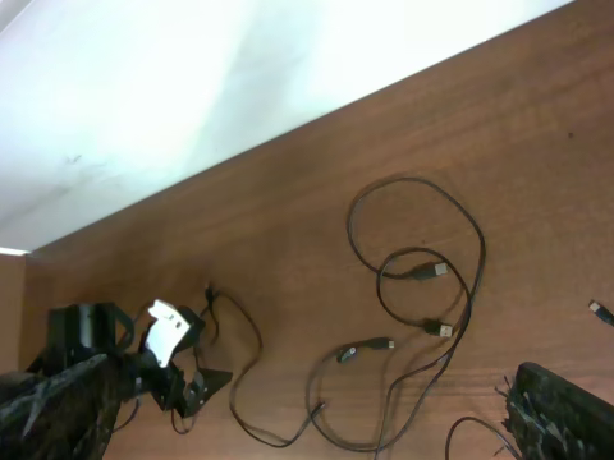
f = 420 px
<question>Which object, point (581, 64) or point (314, 245), has more distance to the camera?</question>
<answer>point (314, 245)</answer>
<question>Which is nearer to the camera, would you say: point (610, 293) or point (317, 363)?</question>
<answer>point (610, 293)</answer>
<question>From this vantage point, how far off is point (467, 413)?</question>
<answer>0.451 metres</answer>
<question>how far apart point (317, 363) and point (314, 245)</question>
<answer>0.164 metres</answer>
<question>If you stretched a string from point (294, 191) straight to point (439, 285), how long would it be?</question>
<answer>0.266 metres</answer>
<question>In this picture, how far from the camera is point (294, 191)?</question>
<answer>0.646 metres</answer>
<question>How far is point (610, 293) from point (581, 64)?</question>
<answer>0.259 metres</answer>
